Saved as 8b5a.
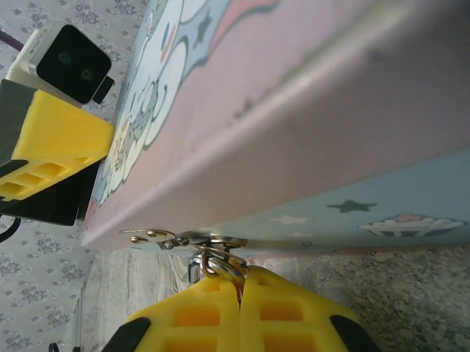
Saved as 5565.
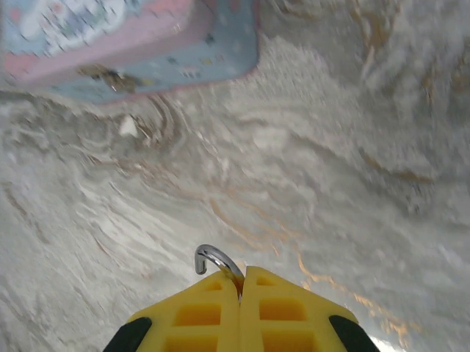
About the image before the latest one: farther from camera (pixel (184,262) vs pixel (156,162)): Pixel (184,262).
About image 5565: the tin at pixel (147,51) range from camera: 0.150m.
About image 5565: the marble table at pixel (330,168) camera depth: 0.169m.
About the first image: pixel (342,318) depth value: 0.062m.
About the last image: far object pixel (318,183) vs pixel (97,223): Pixel (97,223).
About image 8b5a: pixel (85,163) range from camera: 0.136m.
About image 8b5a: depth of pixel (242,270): 0.088m.
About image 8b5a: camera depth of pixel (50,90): 0.194m.
